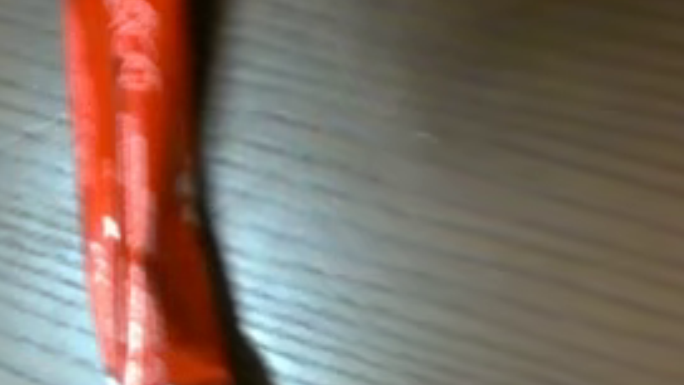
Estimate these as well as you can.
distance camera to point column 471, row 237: 15.8 centimeters
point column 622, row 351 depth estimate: 16.3 centimeters
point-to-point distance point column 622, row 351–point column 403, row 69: 6.7 centimeters
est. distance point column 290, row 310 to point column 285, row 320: 0.3 centimeters
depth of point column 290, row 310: 16.5 centimeters
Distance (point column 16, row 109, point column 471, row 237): 9.0 centimeters
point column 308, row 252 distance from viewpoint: 16.1 centimeters
